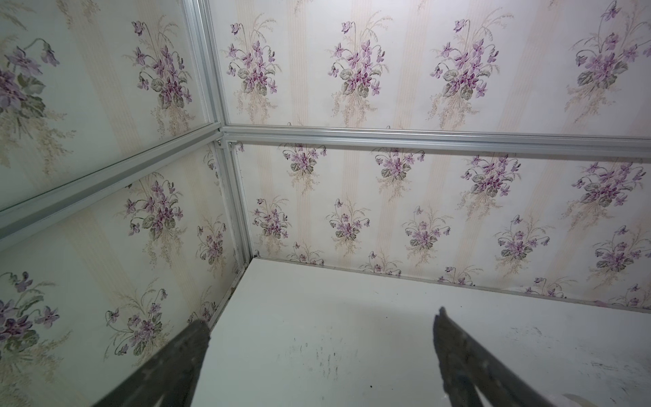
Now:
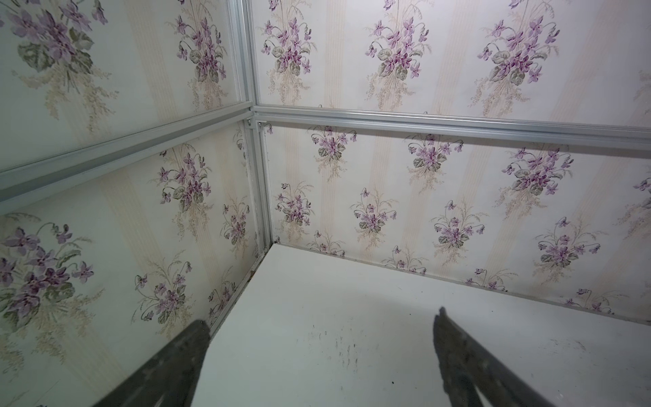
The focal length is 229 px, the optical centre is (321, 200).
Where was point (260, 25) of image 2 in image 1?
[224, 48]
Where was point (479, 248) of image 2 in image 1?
[447, 248]
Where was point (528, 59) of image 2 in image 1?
[474, 77]
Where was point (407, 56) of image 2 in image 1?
[367, 75]
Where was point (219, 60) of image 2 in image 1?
[183, 85]
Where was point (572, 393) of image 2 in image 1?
[530, 375]
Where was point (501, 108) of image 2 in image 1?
[455, 120]
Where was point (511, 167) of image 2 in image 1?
[468, 173]
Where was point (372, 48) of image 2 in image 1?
[334, 68]
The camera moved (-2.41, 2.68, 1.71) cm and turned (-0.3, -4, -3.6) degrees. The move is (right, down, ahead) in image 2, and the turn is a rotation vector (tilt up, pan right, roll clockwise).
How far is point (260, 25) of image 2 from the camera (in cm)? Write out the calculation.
In image 1: (224, 48)
Lens distortion: small, but non-square pixels can throw off triangulation
Estimated depth ≈ 46.9 cm
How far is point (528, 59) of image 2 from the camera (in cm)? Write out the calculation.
In image 1: (474, 77)
Lens distortion: small, but non-square pixels can throw off triangulation
Estimated depth ≈ 41.2 cm
